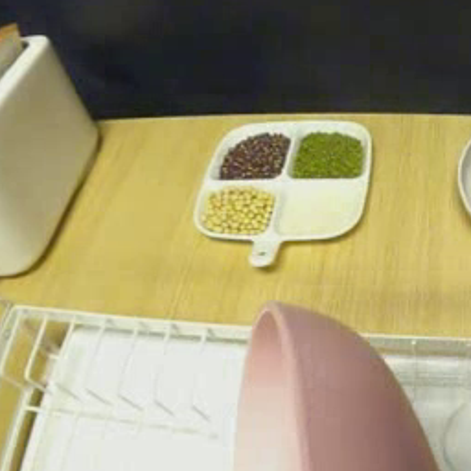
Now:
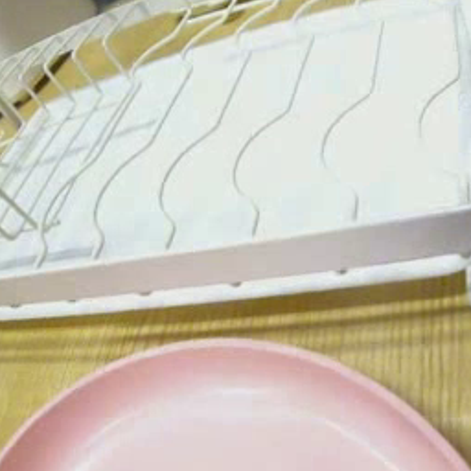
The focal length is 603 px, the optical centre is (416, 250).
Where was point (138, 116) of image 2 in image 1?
[179, 398]
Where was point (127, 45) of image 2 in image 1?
[145, 247]
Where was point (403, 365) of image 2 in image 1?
out of view
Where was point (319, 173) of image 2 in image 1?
out of view
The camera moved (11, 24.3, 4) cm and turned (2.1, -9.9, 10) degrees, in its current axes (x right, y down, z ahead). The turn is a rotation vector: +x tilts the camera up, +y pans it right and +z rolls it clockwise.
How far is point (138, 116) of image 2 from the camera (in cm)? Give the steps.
Match in image 1: (179, 398)
Lens distortion: too large to triangulate
Estimated depth ~ 33.1 cm
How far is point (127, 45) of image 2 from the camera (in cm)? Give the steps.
Match in image 1: (145, 247)
Lens distortion: too large to triangulate
Estimated depth ~ 44.0 cm
